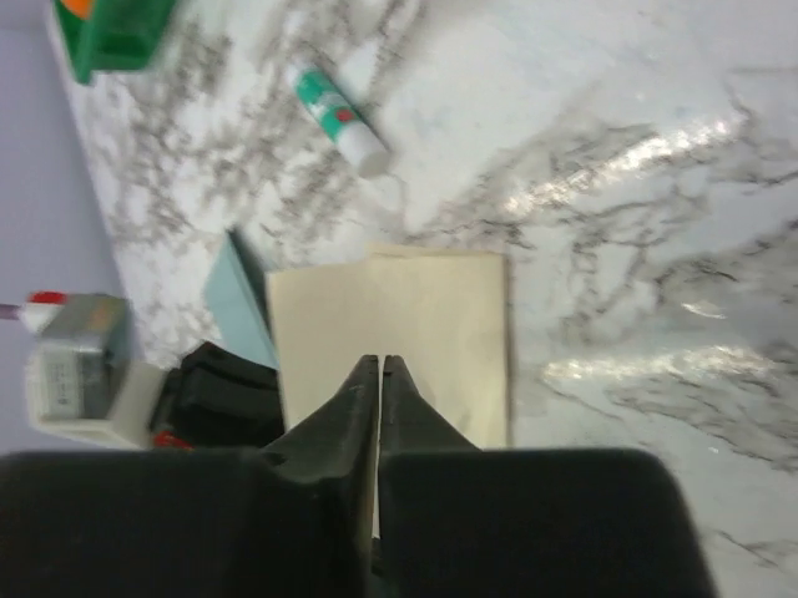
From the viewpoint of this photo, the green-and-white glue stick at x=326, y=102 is 25.8 centimetres away.
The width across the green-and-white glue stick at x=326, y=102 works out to 2.0 centimetres.
